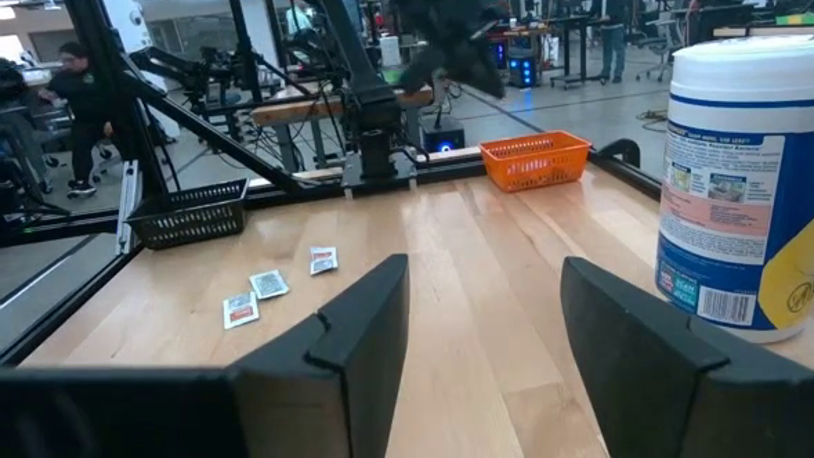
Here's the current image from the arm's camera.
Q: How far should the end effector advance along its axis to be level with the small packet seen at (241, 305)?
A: For the fingertips to be even with the small packet seen at (241, 305), the arm must advance 30.0 cm.
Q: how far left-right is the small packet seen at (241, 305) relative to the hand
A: The lateral offset of the small packet seen at (241, 305) from the gripper fingertips is 21.7 cm to the left.
